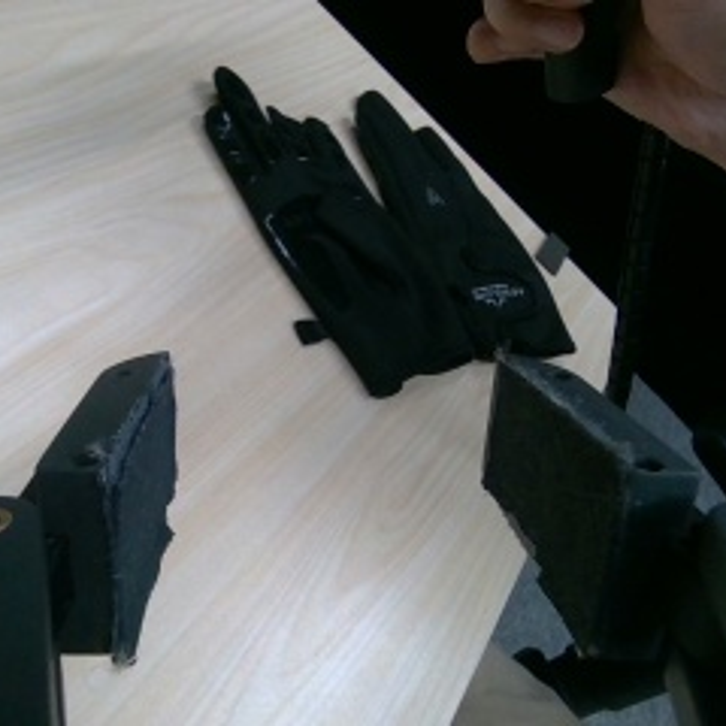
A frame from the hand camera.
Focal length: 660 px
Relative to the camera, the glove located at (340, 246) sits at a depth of 36.5cm.
